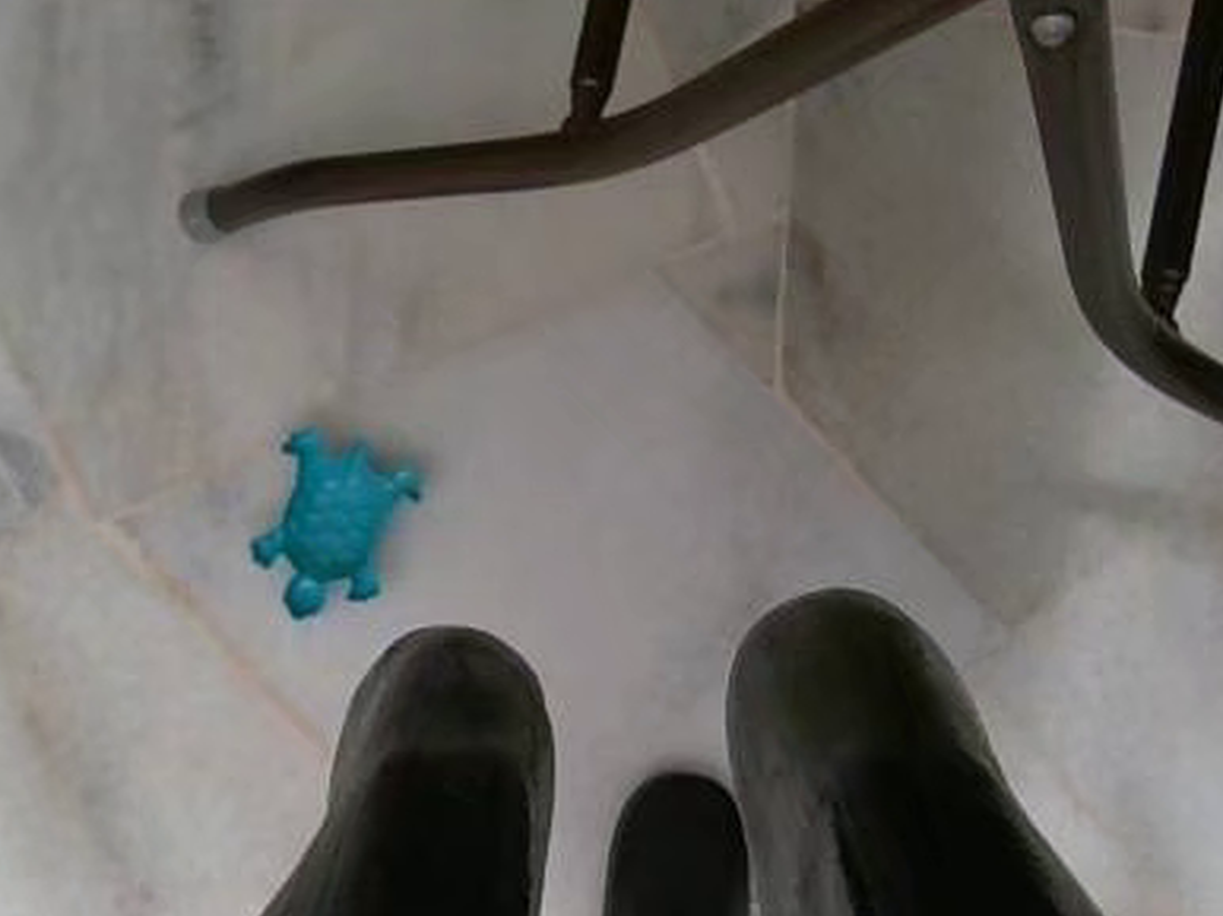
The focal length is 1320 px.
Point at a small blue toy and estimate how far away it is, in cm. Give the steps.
Position in the image: (337, 511)
Opposite edges: (306, 617), (361, 441)
Apparent size = √((361 − 306)² + (617 − 441)²) = 184 px
True size ≈ 9.0 cm
Distance from the camera = focal length × true size ÷ apparent size = 1320 × 9.0 ÷ 184 = 64.6 cm
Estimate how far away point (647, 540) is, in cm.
65.1
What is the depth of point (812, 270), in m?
0.657
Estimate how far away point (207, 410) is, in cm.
65.4
